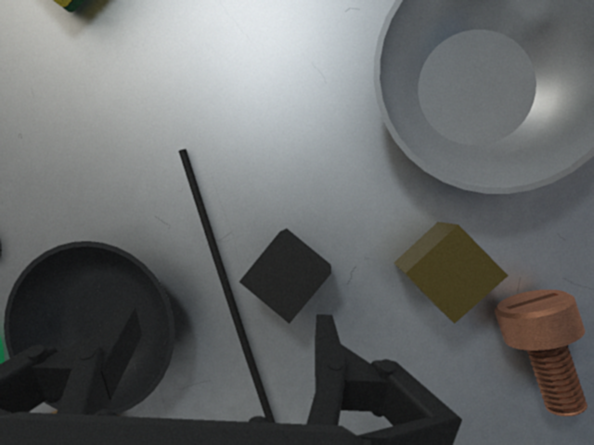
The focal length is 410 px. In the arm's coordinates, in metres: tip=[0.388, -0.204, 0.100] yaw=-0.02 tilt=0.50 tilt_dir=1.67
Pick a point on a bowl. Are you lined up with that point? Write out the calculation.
Bowl: pixel (84, 303)
Where the gripper would land: (260, 287)
Gap right in the picture ≈ -0.114 m
Gap up in the picture ≈ -0.021 m
Picture right, in the arm's axes = (cos(yaw), sin(yaw)) = (cos(-0.02), sin(-0.02)) = (1.000, -0.020)
Picture up, in the arm's axes = (-sin(yaw), cos(yaw)) = (0.020, 1.000)
Move = gap right × picture right + gap up × picture up = -0.114 × (1.000, -0.020) + (-0.021) × (0.020, 1.000) = (-0.114, -0.019) m
New position = tip + move = (0.388, -0.204) + (-0.114, -0.019) = (0.274, -0.223) m
Distance to move = √((-0.114)² + (-0.019)²) = 0.116 m
Lined up (within 0.02 m)? 0.116 ≥ 0.02, so no
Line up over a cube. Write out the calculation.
Cube: pixel (287, 274)
Where the gripper would land: (260, 287)
Gap right in the picture ≈ 0.014 m
Gap up in the picture ≈ 0.007 m
Picture right, in the arm's axes = (cos(yaw), sin(yaw)) = (cos(-0.02), sin(-0.02)) = (1.000, -0.020)
Picture up, in the arm's axes = (-sin(yaw), cos(yaw)) = (0.020, 1.000)
Move = gap right × picture right + gap up × picture up = 0.014 × (1.000, -0.020) + 0.007 × (0.020, 1.000) = (0.014, 0.007) m
New position = tip + move = (0.388, -0.204) + (0.014, 0.007) = (0.402, -0.197) m
Distance to move = √(0.014² + 0.007²) = 0.016 m
Lined up to begin with (within 0.02 m)? 0.016 < 0.02, so yes
